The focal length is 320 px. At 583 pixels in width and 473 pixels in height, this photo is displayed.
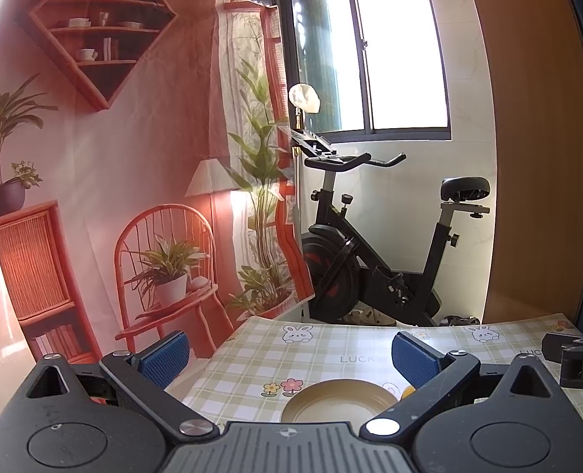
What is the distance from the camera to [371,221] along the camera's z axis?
1659 mm

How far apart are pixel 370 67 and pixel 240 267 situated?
1320 mm

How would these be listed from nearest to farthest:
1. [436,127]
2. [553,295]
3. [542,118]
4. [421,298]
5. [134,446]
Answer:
[134,446], [542,118], [553,295], [421,298], [436,127]

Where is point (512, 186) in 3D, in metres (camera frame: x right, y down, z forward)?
(0.587, -0.144, 0.687)

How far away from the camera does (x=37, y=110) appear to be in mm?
589

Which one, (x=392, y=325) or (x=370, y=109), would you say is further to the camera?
(x=370, y=109)

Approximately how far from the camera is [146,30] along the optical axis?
79.5 cm

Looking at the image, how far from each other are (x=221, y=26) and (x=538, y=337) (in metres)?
1.451

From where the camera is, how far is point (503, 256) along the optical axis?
742 mm

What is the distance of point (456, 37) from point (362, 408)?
157.7 centimetres

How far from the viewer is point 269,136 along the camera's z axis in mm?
1293

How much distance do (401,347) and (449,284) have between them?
1.483 meters

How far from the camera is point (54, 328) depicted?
2.184ft

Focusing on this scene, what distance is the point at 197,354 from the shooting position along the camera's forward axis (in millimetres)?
1069

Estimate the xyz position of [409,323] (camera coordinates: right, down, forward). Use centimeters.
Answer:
(53.8, 38.8, 132.8)

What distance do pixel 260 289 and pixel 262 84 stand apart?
0.884m

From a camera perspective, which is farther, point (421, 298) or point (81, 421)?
point (421, 298)

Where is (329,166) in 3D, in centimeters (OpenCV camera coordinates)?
(14.7, -27.3, 120.4)

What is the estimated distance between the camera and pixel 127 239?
840mm

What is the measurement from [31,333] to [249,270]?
34.95 inches

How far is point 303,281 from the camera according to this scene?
1.504 meters

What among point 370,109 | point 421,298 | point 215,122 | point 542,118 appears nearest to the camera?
point 542,118

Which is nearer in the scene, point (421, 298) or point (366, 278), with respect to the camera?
point (421, 298)
